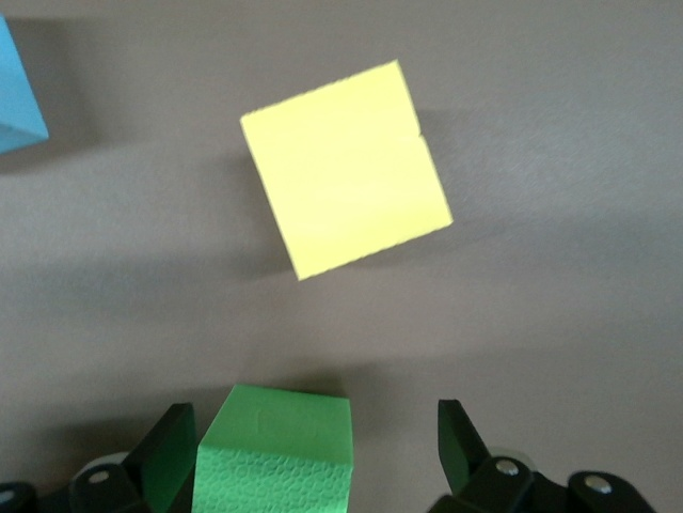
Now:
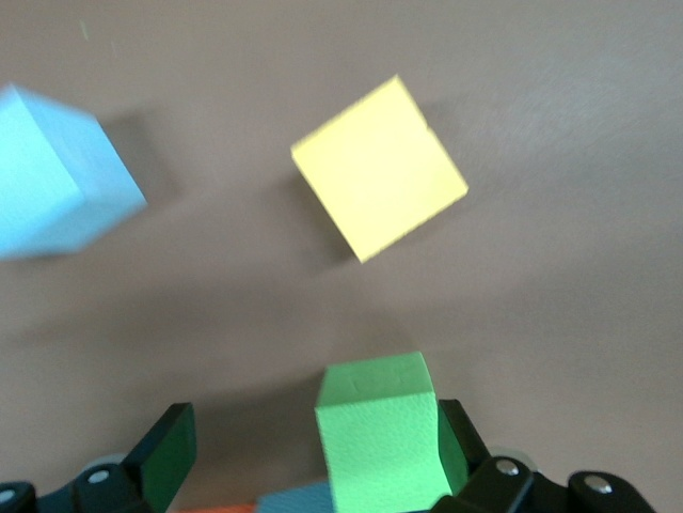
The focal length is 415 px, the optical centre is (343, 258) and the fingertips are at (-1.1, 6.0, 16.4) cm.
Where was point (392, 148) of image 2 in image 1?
[371, 147]
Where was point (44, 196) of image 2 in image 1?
out of view
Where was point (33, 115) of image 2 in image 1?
out of view
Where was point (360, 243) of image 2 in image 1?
[303, 255]
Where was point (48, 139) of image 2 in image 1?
out of view
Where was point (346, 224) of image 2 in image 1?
[290, 228]
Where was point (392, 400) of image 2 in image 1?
[298, 460]
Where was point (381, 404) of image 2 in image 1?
[283, 462]
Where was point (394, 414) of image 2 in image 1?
[295, 479]
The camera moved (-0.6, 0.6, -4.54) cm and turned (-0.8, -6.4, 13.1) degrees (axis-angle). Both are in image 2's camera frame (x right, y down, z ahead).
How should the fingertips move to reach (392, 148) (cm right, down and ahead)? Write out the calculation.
In image 1: (371, 147)
Lens distortion: small
Without the rotation = (371, 147) rotated by (0.8, 6.4, -13.1) degrees = (391, 131)
Parallax in y = 131 - 148 = -17 px
Pixels from centre = 131 - 258 = -127 px
Depth = (focal length * move down - pixels from centre * move ahead) / parallax = (415 * 0.6 - (-127) * (-4.54)) / (-17) = (249 - 576.58) / (-17) = -327.58 / (-17) = 19.3 cm
Right of the camera = (x - centre x) * depth / focal length = (392 - 343) * 19.3 / 415 = 2.3 cm
Down from the camera = (y - centre y) * depth / focal length = (148 - 258) * 19.3 / 415 = -5.1 cm
Offset = (right, down, depth) - fingertips = (2.3, -5.1, 19.3) - (-1.1, 6.0, 16.4) = (3.4, -11.1, 2.9) cm
Between the fingers? no
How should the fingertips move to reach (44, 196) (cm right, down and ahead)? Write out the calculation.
In image 1: out of view, so can't triangulate
Depth: about 19.9 cm
Right of the camera: about -14.6 cm
Down from the camera: about -3.0 cm
Offset = (right, down, depth) - fingertips = (-14.6, -3.0, 19.9) - (-1.1, 6.0, 16.4) = (-13.5, -9.0, 3.5) cm
Between the fingers? no
